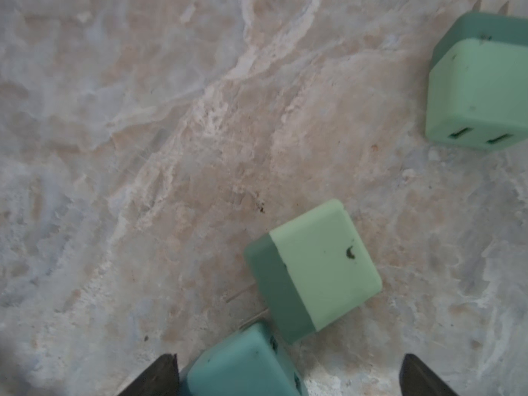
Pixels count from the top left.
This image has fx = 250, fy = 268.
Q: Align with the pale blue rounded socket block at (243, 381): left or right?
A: It's left for the pale blue rounded socket block at (243, 381).
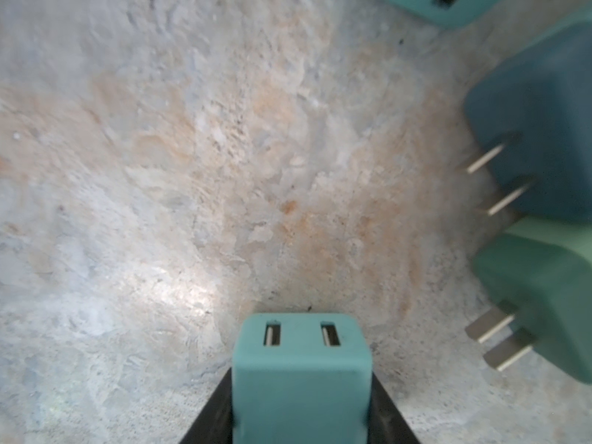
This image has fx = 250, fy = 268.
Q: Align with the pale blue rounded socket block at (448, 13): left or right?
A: It's right for the pale blue rounded socket block at (448, 13).
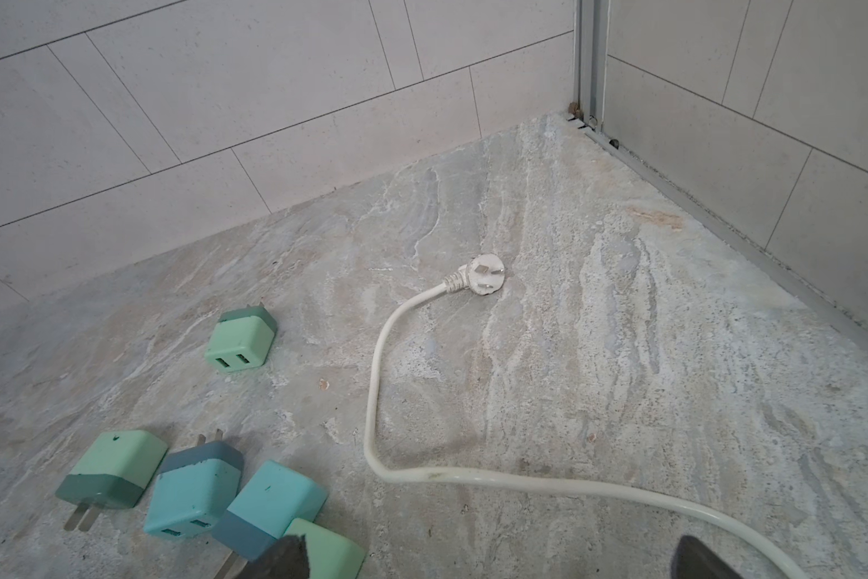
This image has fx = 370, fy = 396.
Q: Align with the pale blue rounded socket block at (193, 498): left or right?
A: It's left for the pale blue rounded socket block at (193, 498).
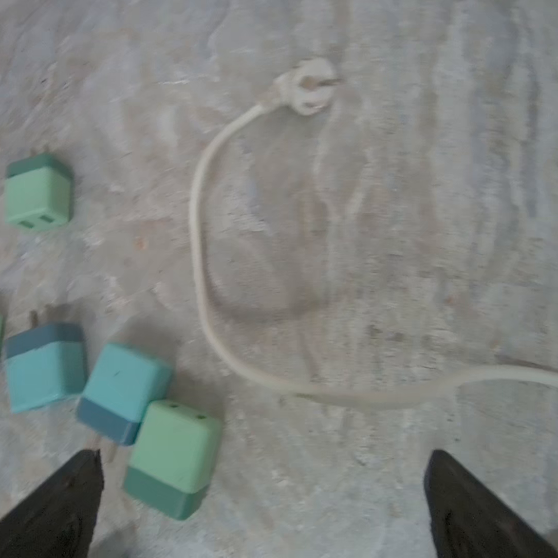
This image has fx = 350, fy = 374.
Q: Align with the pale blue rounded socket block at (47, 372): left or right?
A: It's left for the pale blue rounded socket block at (47, 372).
